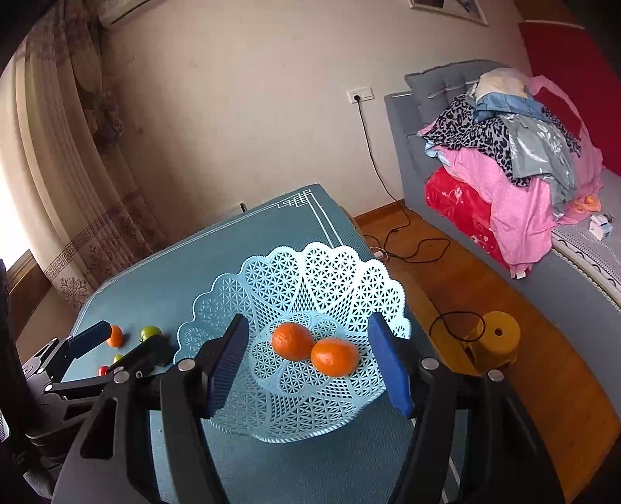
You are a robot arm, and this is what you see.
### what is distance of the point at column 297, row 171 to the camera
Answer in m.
1.46

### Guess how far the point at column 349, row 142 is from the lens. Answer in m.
1.43

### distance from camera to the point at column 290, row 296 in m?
0.28

